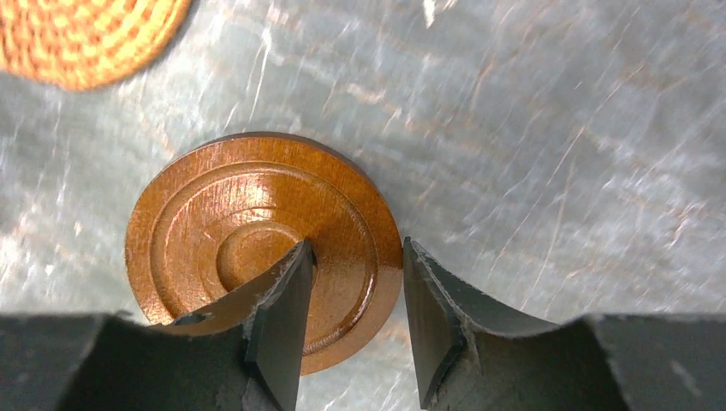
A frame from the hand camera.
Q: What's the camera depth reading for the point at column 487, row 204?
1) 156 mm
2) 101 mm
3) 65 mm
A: 1
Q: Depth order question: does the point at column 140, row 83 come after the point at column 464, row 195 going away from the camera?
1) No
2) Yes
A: 1
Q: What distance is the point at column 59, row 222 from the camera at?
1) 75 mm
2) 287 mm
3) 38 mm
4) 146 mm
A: 4
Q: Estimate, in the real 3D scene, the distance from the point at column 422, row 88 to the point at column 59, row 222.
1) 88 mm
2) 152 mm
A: 2
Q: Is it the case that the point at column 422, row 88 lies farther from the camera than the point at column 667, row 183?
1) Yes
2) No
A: 2
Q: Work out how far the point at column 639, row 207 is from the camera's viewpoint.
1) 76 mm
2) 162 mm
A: 2
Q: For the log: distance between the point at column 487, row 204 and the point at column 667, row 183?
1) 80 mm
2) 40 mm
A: 1
